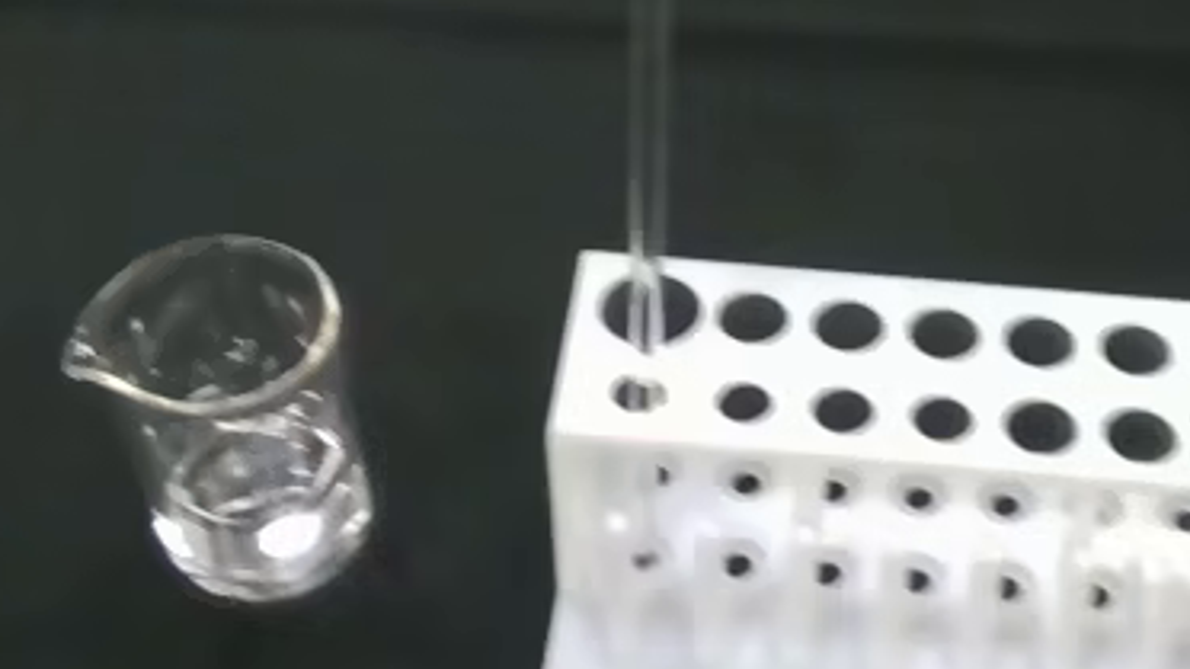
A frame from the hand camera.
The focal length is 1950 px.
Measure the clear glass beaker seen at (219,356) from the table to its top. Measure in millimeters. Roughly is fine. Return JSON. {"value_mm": 98}
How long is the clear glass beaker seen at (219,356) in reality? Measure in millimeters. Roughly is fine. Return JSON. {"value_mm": 115}
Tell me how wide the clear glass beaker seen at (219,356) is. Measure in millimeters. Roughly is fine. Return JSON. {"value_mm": 64}
